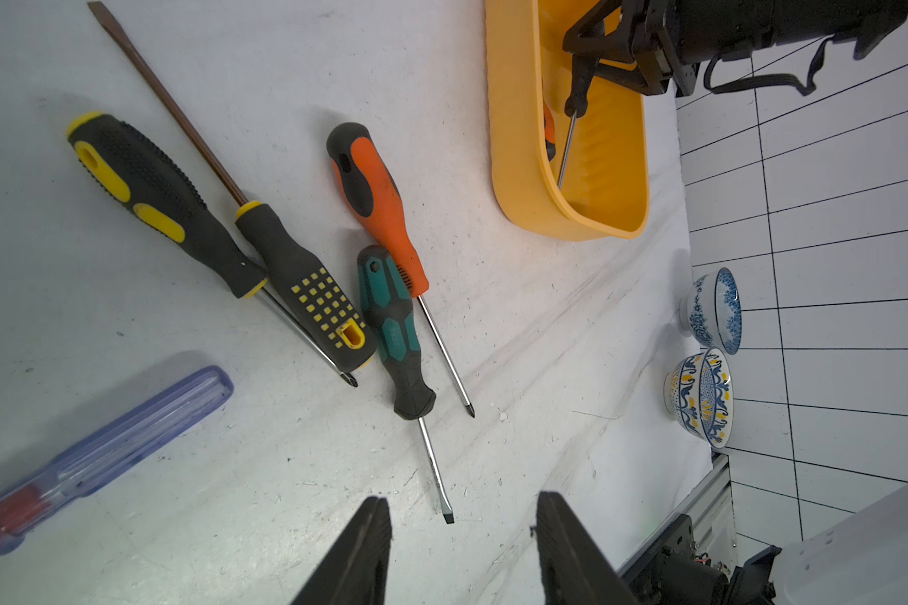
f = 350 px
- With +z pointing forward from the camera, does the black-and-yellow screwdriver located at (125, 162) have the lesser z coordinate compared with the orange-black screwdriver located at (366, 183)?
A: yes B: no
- A
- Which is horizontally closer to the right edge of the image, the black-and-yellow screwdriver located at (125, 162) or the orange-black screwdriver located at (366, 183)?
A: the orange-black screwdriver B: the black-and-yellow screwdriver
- A
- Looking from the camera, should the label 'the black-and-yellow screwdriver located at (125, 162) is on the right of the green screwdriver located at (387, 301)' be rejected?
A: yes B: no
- A
